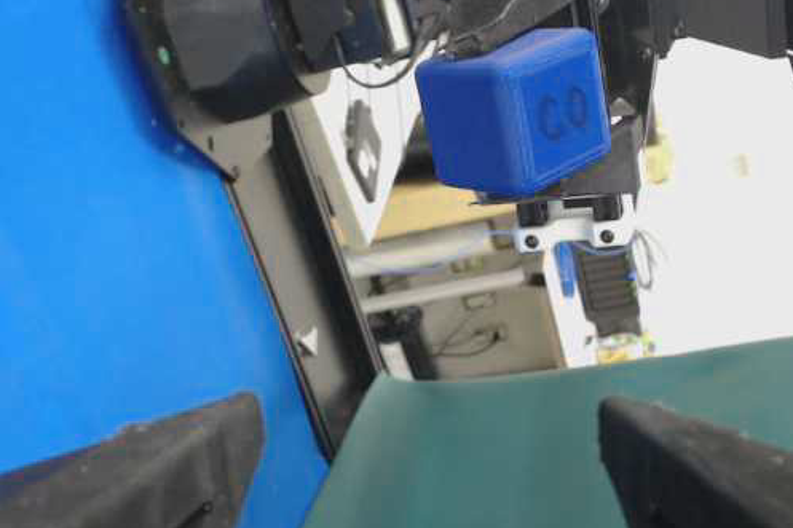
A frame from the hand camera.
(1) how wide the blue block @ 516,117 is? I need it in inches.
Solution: 2.1 inches
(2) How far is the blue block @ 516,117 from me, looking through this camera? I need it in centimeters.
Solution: 29.3 centimeters
